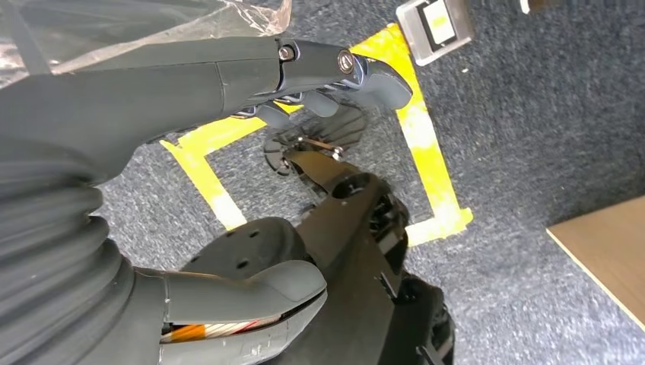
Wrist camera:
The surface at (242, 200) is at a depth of 82.9 cm.
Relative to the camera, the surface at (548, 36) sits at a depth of 63.7 cm.
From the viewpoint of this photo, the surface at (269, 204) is 83.2 cm away.
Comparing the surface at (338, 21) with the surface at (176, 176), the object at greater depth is the surface at (176, 176).
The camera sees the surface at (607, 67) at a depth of 65.8 cm.
